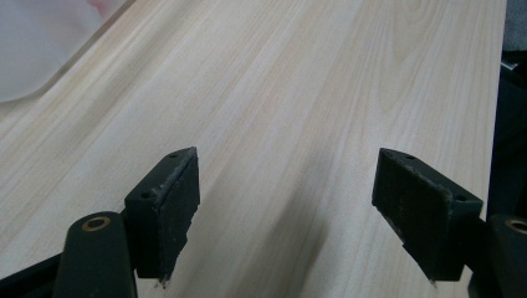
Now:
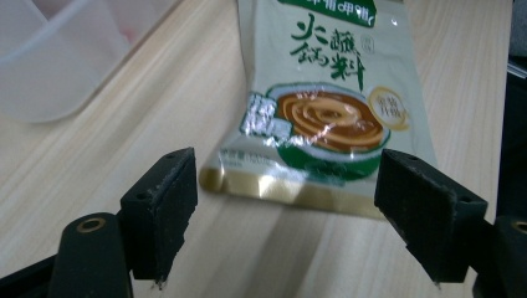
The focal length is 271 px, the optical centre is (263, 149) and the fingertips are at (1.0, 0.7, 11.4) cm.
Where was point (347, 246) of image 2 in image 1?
[337, 241]
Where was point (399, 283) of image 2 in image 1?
[390, 279]
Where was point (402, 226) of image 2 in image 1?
[399, 225]
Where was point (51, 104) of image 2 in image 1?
[5, 82]
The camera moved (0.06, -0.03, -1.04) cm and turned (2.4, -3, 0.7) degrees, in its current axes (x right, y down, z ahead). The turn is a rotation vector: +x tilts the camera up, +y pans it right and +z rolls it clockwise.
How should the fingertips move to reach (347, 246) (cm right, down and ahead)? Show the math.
In image 1: (337, 241)
Lens distortion: small
Without the rotation = (337, 241) rotated by (-2.4, 3, -0.7) degrees = (355, 254)
Parallax in x = 355 - 347 = 8 px, too small to triangulate
Estimated depth ≈ 13.0 cm
Right of the camera = (x - centre x) × depth / focal length = (347 - 263) × 13.0 / 271 = 4.0 cm
Down from the camera = (y - centre y) × depth / focal length = (246 - 149) × 13.0 / 271 = 4.7 cm
From the fingertips = (right, down, depth) - fingertips = (4.0, 4.7, 13.0) - (1.0, 0.7, 11.4) = (3.0, 4.0, 1.6) cm
Between the fingers? no
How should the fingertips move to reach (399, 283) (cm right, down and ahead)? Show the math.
In image 1: (390, 279)
Lens distortion: small
Without the rotation = (390, 279) rotated by (-2.4, 3, -0.7) degrees = (413, 295)
Parallax in x = 413 - 399 = 14 px
Pixels from centre = 413 - 263 = 150 px
Depth = (focal length × move right - pixels from centre × move ahead) / parallax = (271 × 0.06 - 150 × (-1.04)) / 14 = (16.26 - (-156)) / 14 = 172.26 / 14 = 12.3 cm
Right of the camera = (x - centre x) × depth / focal length = (399 - 263) × 12.3 / 271 = 6.2 cm
Down from the camera = (y - centre y) × depth / focal length = (283 - 149) × 12.3 / 271 = 6.1 cm
From the fingertips = (right, down, depth) - fingertips = (6.2, 6.1, 12.3) - (1.0, 0.7, 11.4) = (5.2, 5.4, 0.9) cm
Between the fingers? no
